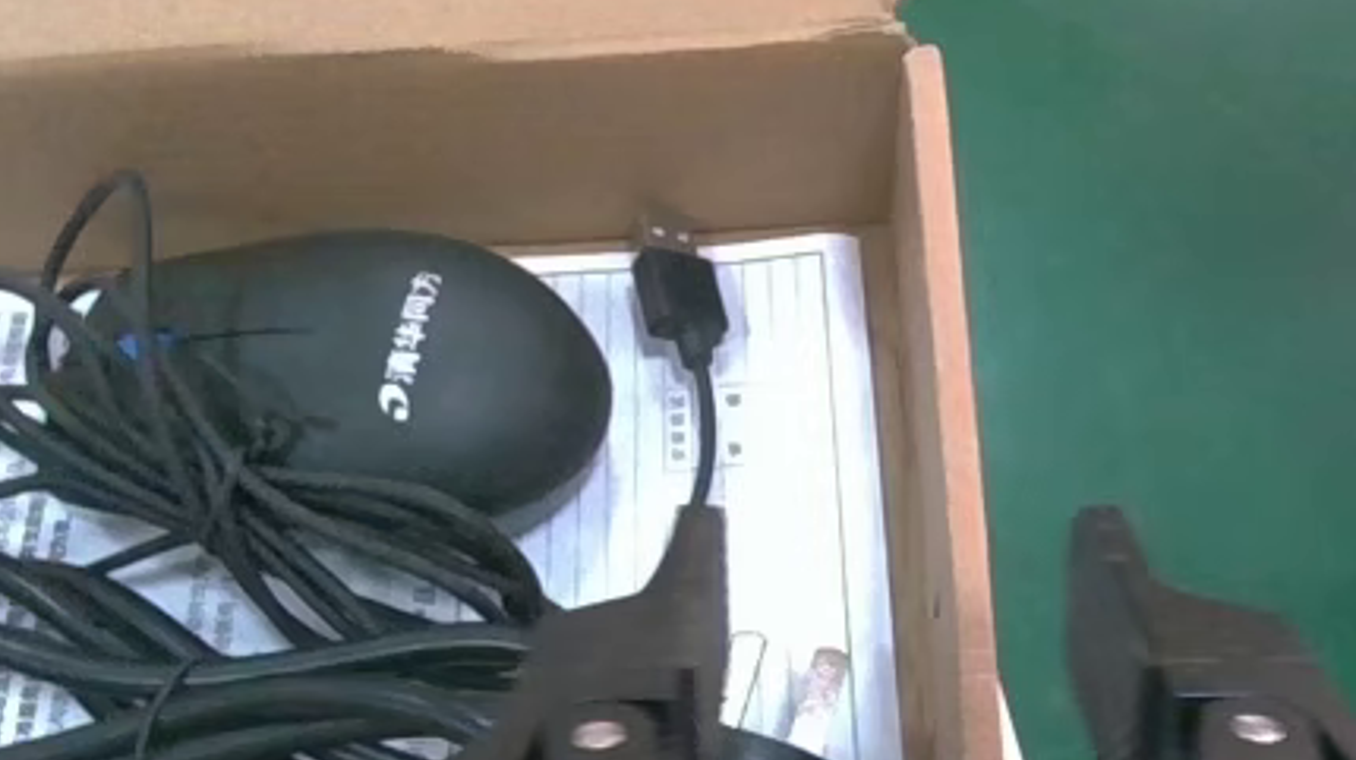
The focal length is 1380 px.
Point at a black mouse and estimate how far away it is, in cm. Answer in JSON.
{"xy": [379, 329], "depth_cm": 23.4}
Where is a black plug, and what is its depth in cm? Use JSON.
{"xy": [676, 279], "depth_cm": 25.3}
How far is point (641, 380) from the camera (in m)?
0.263
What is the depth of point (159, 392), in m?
0.229
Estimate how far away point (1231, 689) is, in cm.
11.7
